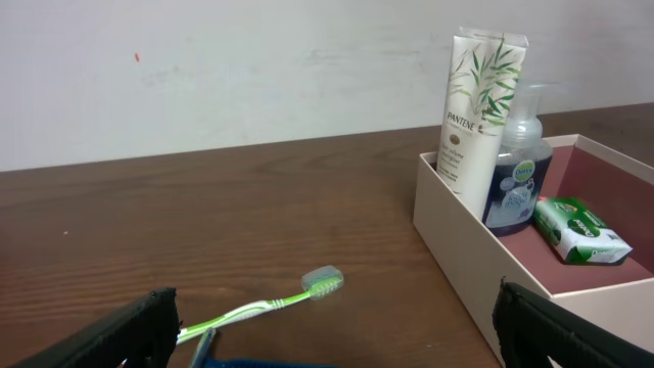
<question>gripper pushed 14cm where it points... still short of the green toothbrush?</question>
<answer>yes</answer>
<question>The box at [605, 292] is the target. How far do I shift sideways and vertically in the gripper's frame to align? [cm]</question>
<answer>16.0cm right; 6.7cm down</answer>
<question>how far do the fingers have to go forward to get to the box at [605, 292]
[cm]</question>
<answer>7.2cm</answer>
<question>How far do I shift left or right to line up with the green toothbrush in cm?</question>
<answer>0.5cm left</answer>
